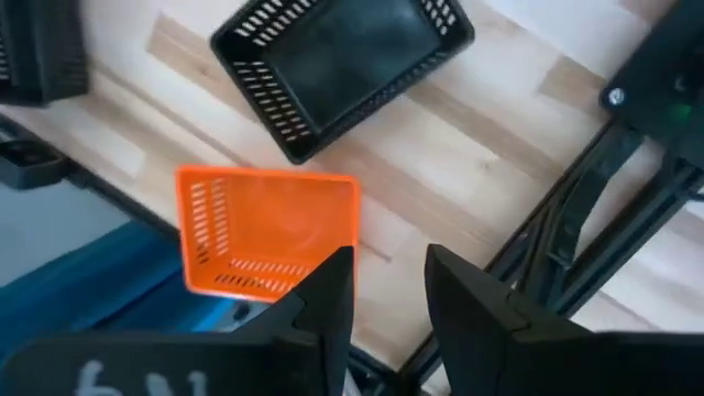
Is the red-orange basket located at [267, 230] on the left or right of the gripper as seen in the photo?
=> Left!
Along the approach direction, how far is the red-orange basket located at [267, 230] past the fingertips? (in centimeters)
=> Something like 22.0 centimeters.
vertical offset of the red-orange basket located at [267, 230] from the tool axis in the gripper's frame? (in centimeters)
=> Move the gripper 9.6 centimeters down.
